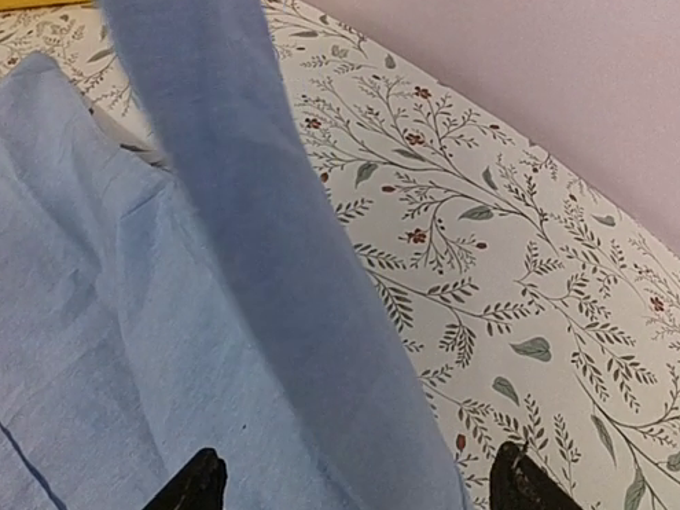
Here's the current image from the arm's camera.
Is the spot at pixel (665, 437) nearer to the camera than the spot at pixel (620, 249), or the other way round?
Pretty sure it's the spot at pixel (665, 437).
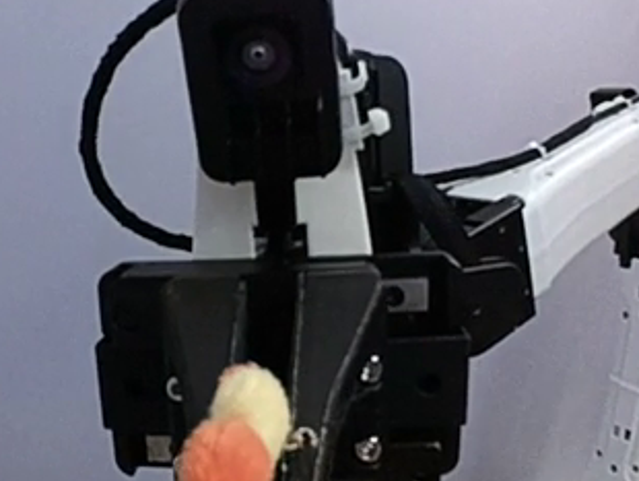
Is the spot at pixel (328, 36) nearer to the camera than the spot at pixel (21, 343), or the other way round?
Pretty sure it's the spot at pixel (328, 36).
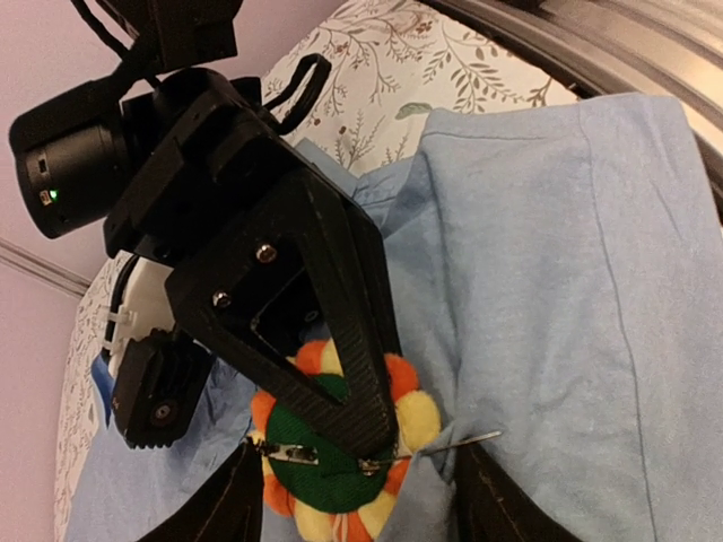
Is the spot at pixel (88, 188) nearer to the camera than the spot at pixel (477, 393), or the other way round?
Pretty sure it's the spot at pixel (477, 393).
